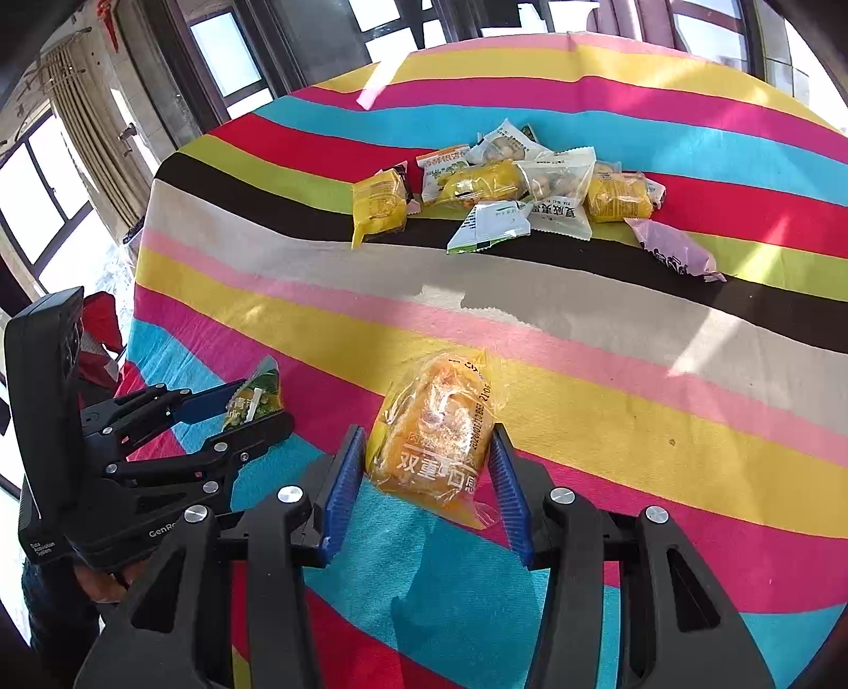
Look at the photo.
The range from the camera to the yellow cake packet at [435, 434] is 10.5 cm.
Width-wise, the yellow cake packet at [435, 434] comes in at 4.2 cm.
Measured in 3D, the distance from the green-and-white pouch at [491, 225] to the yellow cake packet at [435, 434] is 15.5 cm.
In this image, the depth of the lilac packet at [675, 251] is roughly 16.6 cm.
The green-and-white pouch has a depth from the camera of 20.5 cm.
